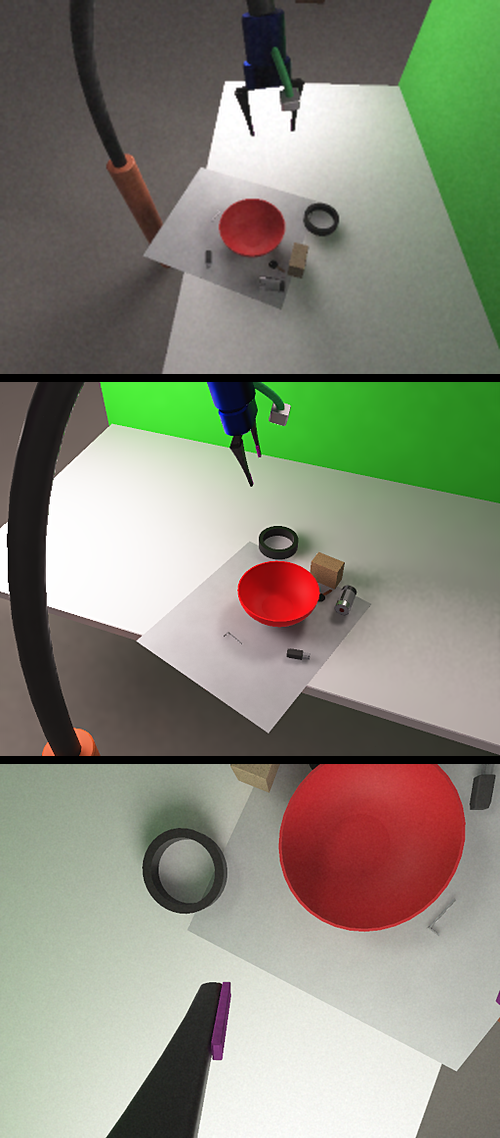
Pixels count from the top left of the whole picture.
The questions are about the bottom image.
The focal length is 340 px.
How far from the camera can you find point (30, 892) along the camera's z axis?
443mm

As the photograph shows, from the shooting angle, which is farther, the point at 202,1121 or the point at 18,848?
the point at 202,1121

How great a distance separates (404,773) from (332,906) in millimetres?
146

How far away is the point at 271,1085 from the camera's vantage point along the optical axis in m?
0.47

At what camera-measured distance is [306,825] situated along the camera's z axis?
0.37 m

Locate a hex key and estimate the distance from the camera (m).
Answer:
(439,916), 0.389 m

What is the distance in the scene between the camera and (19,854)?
0.43 meters

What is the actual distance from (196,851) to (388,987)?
0.944 ft

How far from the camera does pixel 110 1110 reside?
510 millimetres

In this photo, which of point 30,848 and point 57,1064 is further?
point 57,1064

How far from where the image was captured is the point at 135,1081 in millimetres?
493

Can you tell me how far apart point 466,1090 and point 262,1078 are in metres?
1.07

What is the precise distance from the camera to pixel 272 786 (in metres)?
0.38

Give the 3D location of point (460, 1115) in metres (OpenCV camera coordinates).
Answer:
(0.748, 0.587, 1.202)

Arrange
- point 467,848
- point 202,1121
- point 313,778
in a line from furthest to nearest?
1. point 202,1121
2. point 467,848
3. point 313,778

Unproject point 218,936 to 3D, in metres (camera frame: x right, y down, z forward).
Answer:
(-0.040, -0.018, 0.427)

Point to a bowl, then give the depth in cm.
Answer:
(371, 842), 37.8 cm

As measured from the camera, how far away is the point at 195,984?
44.7 centimetres

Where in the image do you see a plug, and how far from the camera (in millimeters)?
[483,787], 345 millimeters

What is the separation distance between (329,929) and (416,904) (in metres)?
0.10
